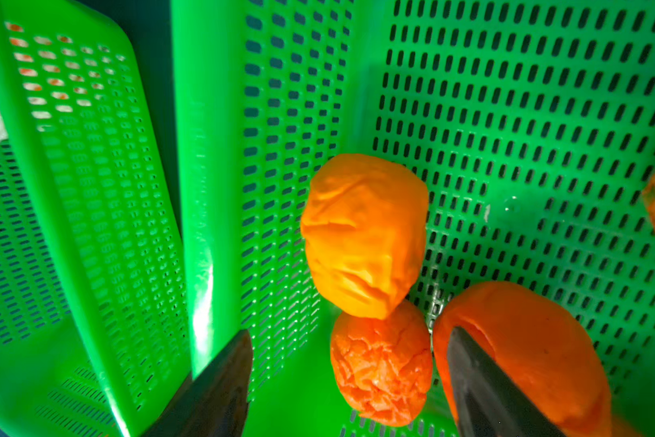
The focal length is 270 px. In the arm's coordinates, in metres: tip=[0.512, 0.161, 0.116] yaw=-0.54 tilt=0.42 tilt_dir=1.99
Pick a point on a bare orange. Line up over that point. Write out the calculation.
Bare orange: pixel (381, 365)
Spot straight below the gripper: (367, 301)
Error right in the picture ≈ 0.005 m
Error up in the picture ≈ -0.041 m
Picture right, in the arm's axes = (cos(yaw), sin(yaw)) = (cos(-0.54), sin(-0.54)) = (0.858, -0.514)
Picture up, in the arm's axes = (-sin(yaw), cos(yaw)) = (0.514, 0.858)
Move = error right · picture right + error up · picture up = 0.005 · (0.858, -0.514) + (-0.041) · (0.514, 0.858) = (-0.017, -0.038) m
New position = tip + move = (0.512, 0.161) + (-0.017, -0.038) = (0.495, 0.123) m
Distance to move = √((-0.017)² + (-0.038)²) = 0.042 m
Lined up before the move (within 0.02 m)? 0.042 ≥ 0.02, so no
